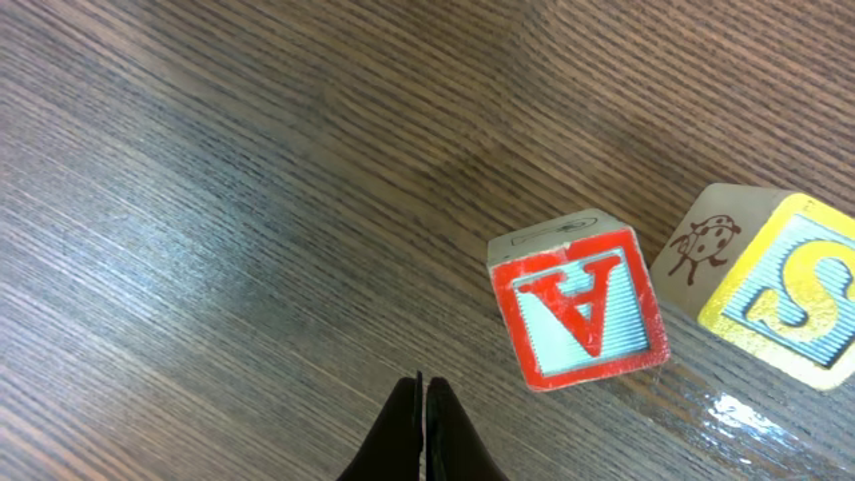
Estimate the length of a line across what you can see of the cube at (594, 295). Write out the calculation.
Physical span ≈ 2.9 cm
Endpoints: (506, 323), (648, 278)
Span in pixels = √((648 - 506)² + (323 - 278)²) = 149 px
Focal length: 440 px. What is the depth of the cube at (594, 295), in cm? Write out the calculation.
Distance from the camera = focal length · physical span / span in pixels = 440 · 2.9 / 149 = 8.6 cm
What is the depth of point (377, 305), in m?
0.126
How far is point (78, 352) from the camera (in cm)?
14.7
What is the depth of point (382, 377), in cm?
13.0
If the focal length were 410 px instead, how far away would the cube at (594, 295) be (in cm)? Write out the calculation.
Distance from the camera = focal length · physical span / span in pixels = 410 · 2.9 / 149 = 8.0 cm
